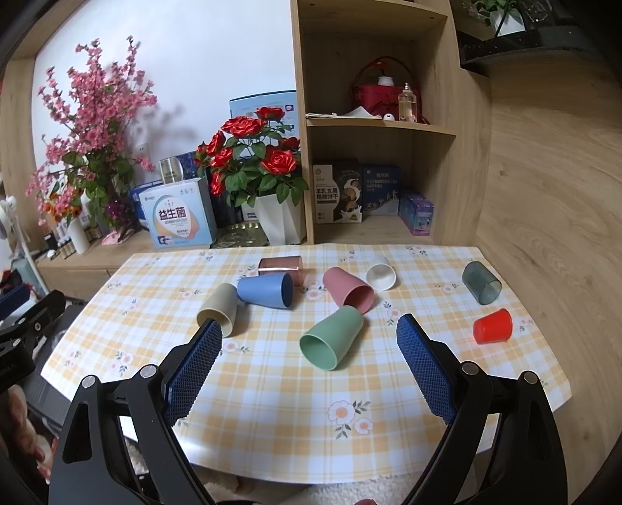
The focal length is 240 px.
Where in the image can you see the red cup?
(493, 326)

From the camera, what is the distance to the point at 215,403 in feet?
1.01

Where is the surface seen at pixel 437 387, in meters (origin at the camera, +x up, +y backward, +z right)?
(-0.047, -0.069, 0.048)

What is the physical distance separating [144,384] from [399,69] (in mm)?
1007

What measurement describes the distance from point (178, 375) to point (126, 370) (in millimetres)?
454

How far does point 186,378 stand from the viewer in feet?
0.25

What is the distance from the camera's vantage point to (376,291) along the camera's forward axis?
521 mm

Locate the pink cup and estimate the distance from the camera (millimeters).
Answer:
(350, 289), 427 millimeters

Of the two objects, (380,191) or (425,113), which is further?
(380,191)

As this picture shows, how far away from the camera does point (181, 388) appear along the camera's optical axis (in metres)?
0.07

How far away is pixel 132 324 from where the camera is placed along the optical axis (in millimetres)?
449

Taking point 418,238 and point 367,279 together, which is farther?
point 418,238

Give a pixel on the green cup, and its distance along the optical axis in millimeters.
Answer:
(332, 338), 339 millimeters

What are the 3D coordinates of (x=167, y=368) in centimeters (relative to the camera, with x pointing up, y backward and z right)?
(-4.2, -7.3, -5.3)

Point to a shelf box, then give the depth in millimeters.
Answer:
[337, 192], 835 millimeters

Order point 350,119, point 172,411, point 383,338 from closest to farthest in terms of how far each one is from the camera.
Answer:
point 172,411, point 383,338, point 350,119

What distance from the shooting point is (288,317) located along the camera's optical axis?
0.47 metres

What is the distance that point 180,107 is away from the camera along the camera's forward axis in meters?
0.81

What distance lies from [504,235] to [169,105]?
136.6cm

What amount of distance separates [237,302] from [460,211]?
669 millimetres

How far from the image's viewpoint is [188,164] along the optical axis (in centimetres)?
78.1
